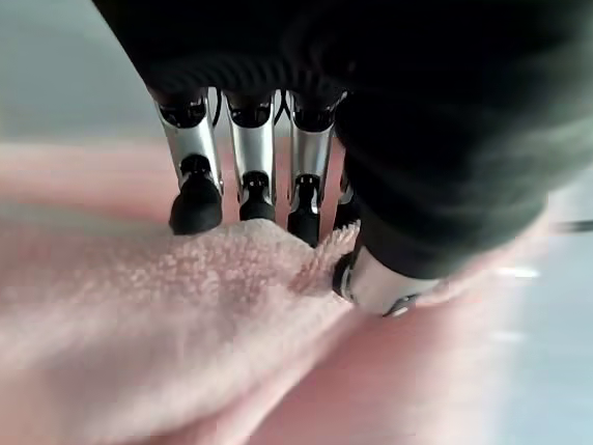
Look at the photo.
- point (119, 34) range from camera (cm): 7.2
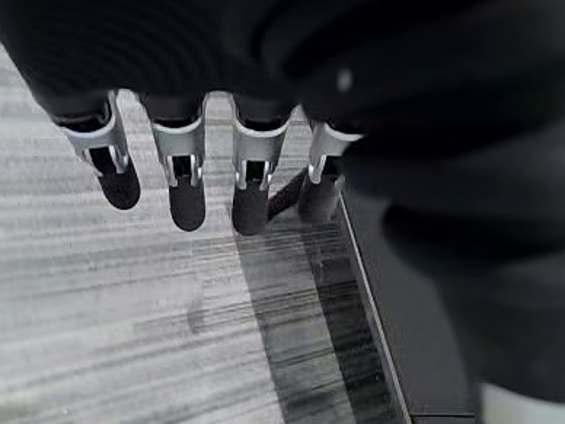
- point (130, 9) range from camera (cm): 7.5
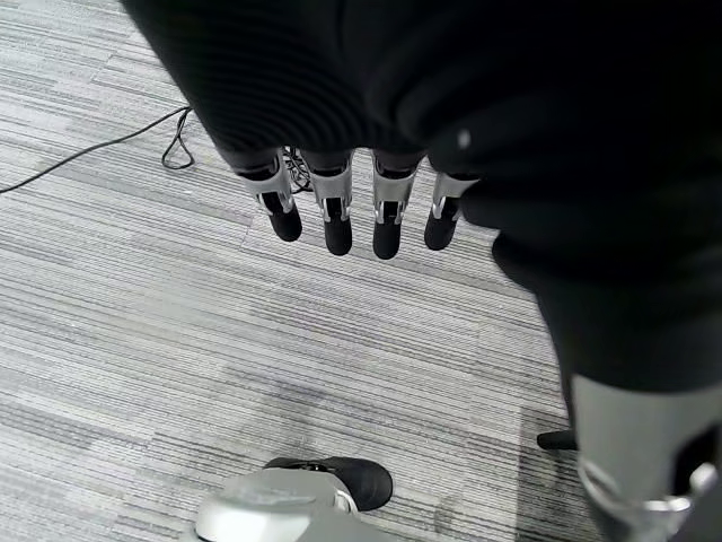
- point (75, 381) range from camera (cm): 50.5
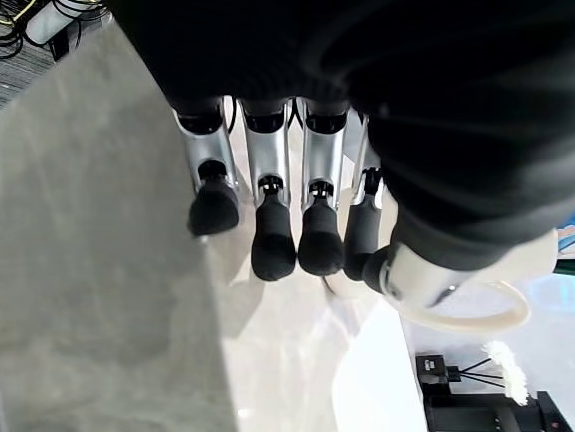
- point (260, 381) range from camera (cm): 13.8
